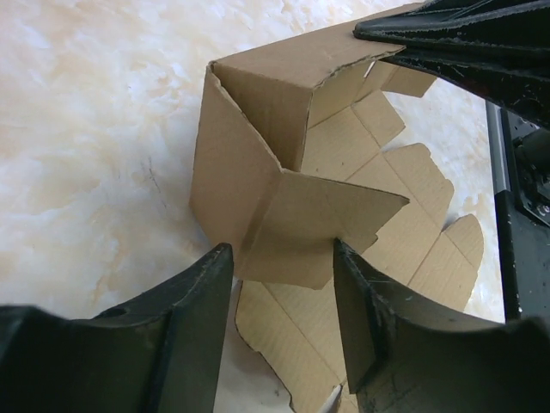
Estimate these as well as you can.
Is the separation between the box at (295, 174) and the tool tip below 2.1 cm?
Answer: No
